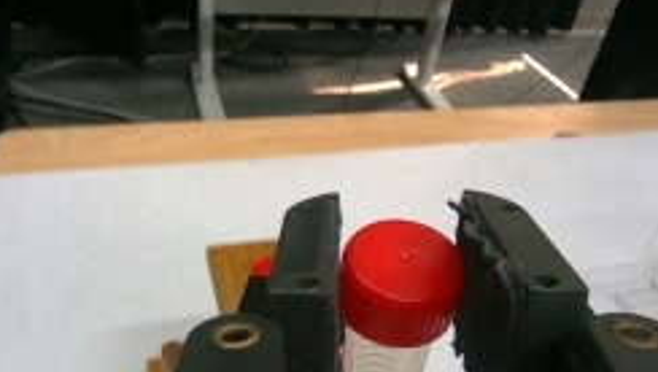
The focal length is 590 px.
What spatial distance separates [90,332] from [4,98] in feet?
4.73

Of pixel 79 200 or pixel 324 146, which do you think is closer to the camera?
pixel 79 200

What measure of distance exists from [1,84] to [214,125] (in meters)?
1.27

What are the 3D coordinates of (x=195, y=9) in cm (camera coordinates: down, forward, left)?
(-64.9, 222.1, 49.1)

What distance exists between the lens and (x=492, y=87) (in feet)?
7.09

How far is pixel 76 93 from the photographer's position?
1776 mm

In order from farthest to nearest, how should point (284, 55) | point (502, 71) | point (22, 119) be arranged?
1. point (502, 71)
2. point (284, 55)
3. point (22, 119)

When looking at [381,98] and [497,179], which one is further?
[381,98]

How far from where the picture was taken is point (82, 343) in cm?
31.4

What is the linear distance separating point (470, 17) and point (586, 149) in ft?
6.86

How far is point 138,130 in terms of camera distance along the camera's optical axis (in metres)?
0.53

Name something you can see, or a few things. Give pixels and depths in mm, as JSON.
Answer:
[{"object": "wooden rack", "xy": [233, 265], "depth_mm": 256}]

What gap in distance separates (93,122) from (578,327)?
5.722 feet

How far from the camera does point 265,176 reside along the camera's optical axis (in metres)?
0.46

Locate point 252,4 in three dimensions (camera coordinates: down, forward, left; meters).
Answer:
(-0.538, 1.784, 0.227)

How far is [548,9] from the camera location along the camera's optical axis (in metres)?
2.60

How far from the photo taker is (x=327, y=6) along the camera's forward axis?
1848 millimetres

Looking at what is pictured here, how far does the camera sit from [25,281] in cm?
34.4
